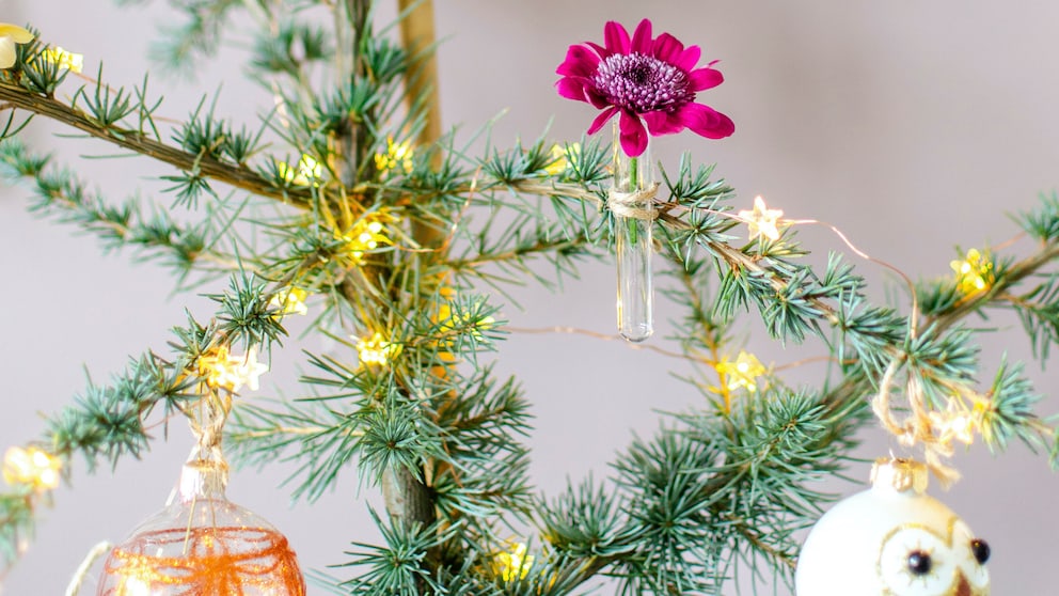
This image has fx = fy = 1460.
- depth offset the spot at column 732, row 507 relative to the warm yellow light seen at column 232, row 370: 78 millimeters.
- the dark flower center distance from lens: 498 millimeters.
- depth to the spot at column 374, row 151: 598 millimeters.
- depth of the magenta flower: 497 millimeters.
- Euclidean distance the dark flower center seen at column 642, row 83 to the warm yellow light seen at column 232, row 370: 171 millimeters.
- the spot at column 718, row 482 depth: 581 millimeters.
